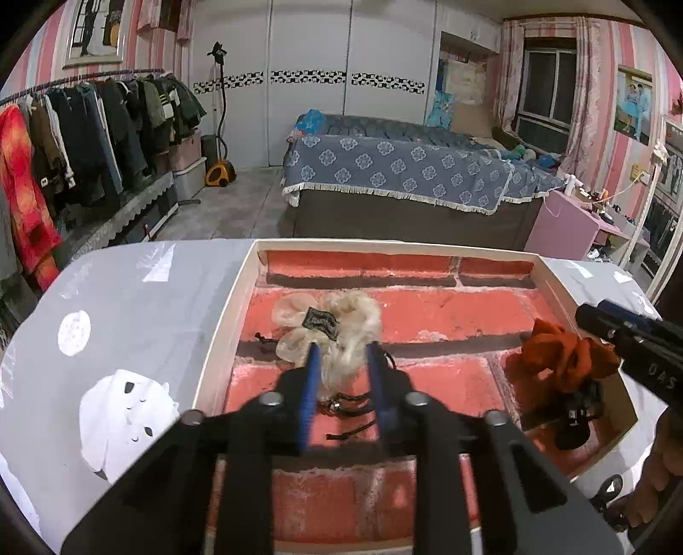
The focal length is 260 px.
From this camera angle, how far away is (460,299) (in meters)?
0.242

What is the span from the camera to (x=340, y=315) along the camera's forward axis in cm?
17.1

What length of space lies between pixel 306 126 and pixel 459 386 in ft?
7.847

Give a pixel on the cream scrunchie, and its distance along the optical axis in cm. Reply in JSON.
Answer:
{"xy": [341, 325], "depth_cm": 16.4}

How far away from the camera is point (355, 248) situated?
0.837 ft

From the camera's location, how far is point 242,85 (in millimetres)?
2292

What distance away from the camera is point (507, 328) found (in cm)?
21.2

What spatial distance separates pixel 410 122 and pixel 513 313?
10.855ft

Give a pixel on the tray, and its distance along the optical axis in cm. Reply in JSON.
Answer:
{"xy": [550, 278], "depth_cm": 23.5}

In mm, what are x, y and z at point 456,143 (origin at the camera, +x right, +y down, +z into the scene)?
(1273, -1533, 2445)

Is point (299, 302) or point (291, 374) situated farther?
point (299, 302)

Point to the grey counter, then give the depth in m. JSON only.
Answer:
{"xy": [128, 308], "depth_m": 0.196}

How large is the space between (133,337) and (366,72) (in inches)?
130.97

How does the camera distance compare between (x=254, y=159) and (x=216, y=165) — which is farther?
(x=254, y=159)

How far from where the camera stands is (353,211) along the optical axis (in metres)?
1.357

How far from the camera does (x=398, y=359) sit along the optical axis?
186 millimetres

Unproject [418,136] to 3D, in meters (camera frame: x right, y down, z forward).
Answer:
(0.833, -1.578, 2.480)

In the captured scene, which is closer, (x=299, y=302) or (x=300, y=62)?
(x=299, y=302)

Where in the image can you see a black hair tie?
(345, 401)

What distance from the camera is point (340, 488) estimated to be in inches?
4.46

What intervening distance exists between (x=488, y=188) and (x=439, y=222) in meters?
0.384
